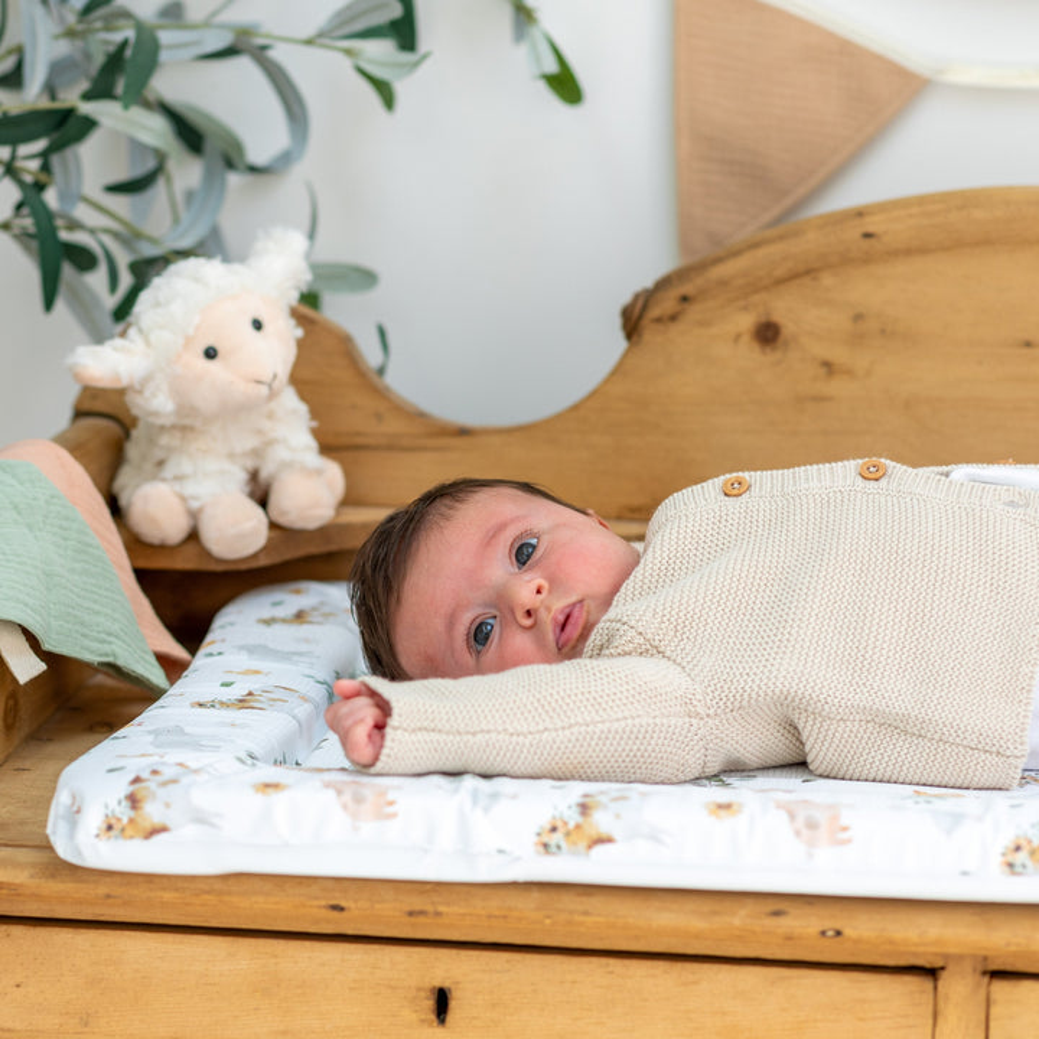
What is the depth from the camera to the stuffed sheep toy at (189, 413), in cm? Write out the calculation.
Opposite edges: (164, 270), (262, 549)
Real size across the line of sight: about 16.4 cm
Apparent size = sqrt((262 - 164)^2 + (549 - 270)^2) = 296 px
Focal length: about 2460 px
Distance from the camera = focal length * real size / apparent size = 2460 * 16.4 / 296 = 136.3 cm
